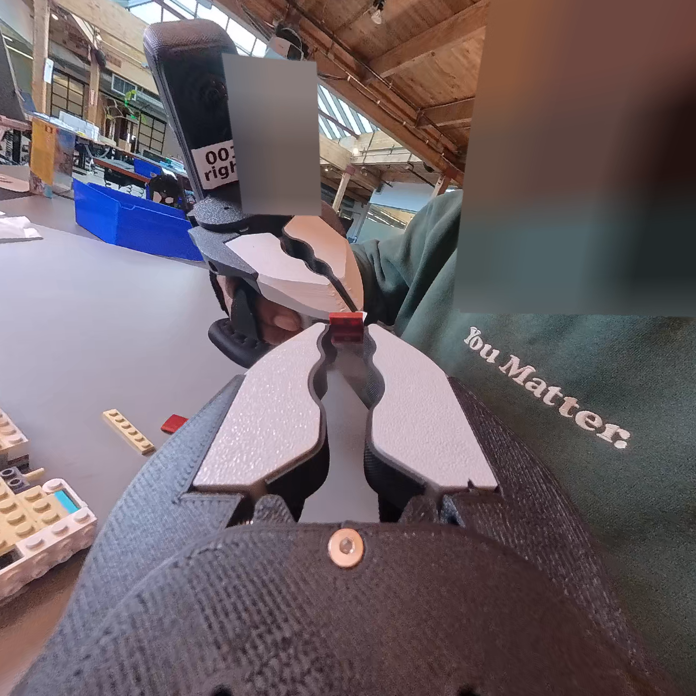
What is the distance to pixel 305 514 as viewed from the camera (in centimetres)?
20.5

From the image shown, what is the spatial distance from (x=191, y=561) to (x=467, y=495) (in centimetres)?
5.3

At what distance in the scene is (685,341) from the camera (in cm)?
15.9

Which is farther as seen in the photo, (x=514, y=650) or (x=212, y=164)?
(x=212, y=164)

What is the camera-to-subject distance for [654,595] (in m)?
0.14

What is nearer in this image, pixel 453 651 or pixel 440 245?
pixel 453 651

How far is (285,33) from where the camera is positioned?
12.013ft

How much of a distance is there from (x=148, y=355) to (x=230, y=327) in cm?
10.6

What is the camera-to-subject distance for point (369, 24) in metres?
3.78

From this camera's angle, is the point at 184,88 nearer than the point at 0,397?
Yes

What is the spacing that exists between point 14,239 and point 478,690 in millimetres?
663

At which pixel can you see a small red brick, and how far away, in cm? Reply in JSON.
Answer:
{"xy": [346, 329], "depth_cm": 13.9}

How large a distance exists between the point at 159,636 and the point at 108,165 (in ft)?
10.25

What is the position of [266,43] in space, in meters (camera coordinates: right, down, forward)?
(-1.135, -4.229, 4.053)

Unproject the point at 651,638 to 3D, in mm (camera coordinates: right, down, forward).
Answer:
(147, 141, 142)

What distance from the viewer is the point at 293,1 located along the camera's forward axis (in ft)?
12.01

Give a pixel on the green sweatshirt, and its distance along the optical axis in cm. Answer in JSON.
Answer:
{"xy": [564, 433], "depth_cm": 18.9}

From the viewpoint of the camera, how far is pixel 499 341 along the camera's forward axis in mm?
244

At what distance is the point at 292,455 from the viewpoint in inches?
2.74
